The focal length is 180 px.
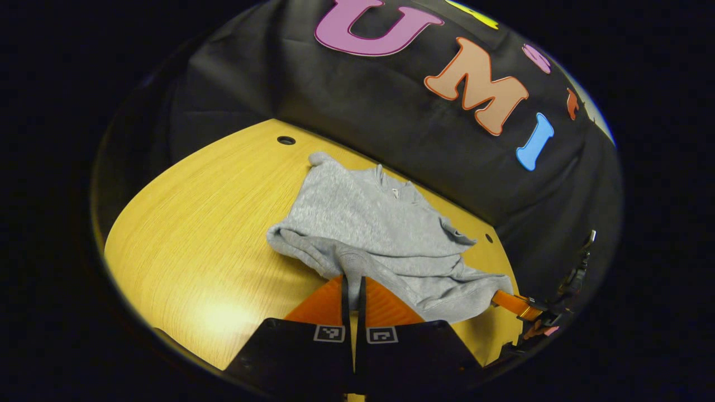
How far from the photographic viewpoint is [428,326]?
6.1 centimetres

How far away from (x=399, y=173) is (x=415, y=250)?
341 mm

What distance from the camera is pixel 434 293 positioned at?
0.249 meters

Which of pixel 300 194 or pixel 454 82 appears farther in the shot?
pixel 454 82

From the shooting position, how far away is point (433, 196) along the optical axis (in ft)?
1.880

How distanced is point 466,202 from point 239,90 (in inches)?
36.02

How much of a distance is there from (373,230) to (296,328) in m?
0.221

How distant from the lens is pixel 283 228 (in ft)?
0.623

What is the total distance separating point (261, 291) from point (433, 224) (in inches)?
15.02

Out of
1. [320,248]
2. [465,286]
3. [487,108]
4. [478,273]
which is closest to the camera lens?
[320,248]

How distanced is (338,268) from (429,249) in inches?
9.30

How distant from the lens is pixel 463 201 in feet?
1.966

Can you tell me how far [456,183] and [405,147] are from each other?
238 mm

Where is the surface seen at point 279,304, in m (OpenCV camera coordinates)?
(-0.089, 0.127, 0.160)

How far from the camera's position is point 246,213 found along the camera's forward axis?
227 millimetres

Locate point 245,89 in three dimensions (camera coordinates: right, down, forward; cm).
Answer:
(-34.9, -40.9, 35.7)

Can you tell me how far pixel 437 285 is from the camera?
0.266m

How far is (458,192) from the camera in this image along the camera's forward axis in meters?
0.578

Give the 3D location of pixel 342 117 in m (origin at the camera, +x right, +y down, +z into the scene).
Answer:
(-0.045, -0.290, 0.461)

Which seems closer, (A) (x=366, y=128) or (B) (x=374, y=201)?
(B) (x=374, y=201)

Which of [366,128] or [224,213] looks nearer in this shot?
[224,213]

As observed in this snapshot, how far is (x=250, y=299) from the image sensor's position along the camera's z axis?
0.147 m

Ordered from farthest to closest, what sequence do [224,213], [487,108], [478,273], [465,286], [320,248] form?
[487,108] > [478,273] > [465,286] > [224,213] > [320,248]
